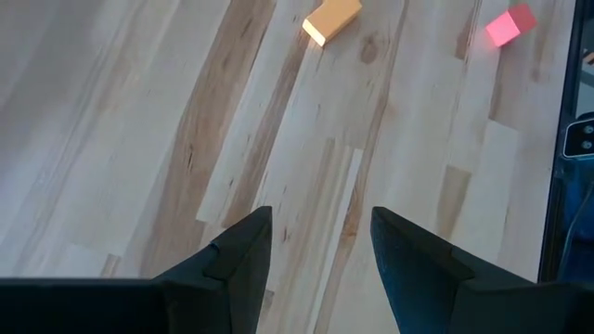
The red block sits 36 centimetres from the gripper's fingertips.
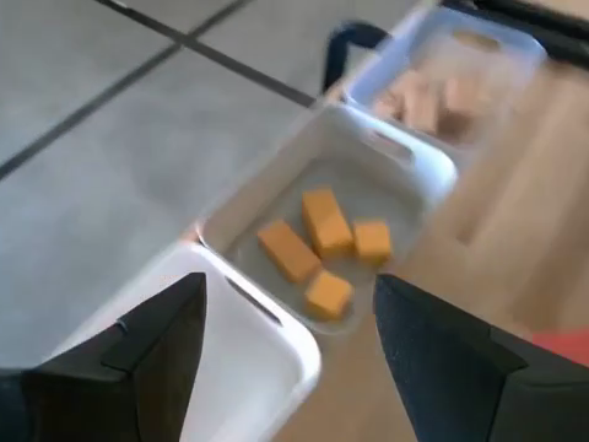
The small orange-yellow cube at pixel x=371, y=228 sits 27 centimetres from the gripper's fingertips.
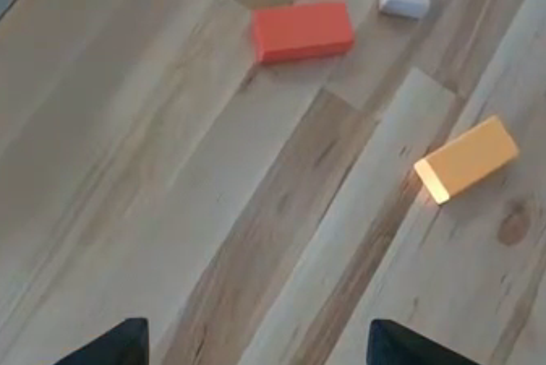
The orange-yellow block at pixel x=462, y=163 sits 26 centimetres from the gripper's fingertips.
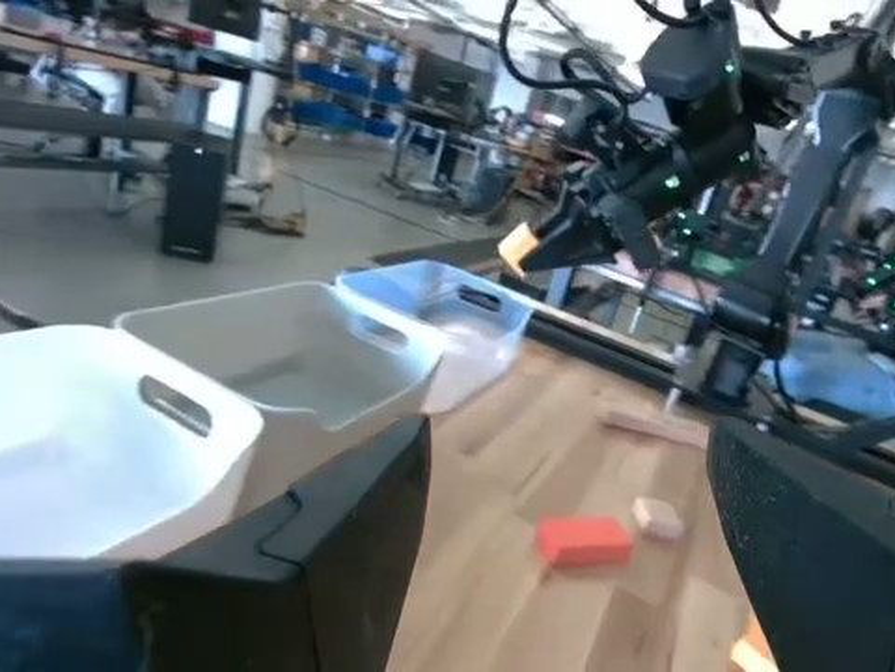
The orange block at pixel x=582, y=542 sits 30 centimetres from the gripper's fingertips.
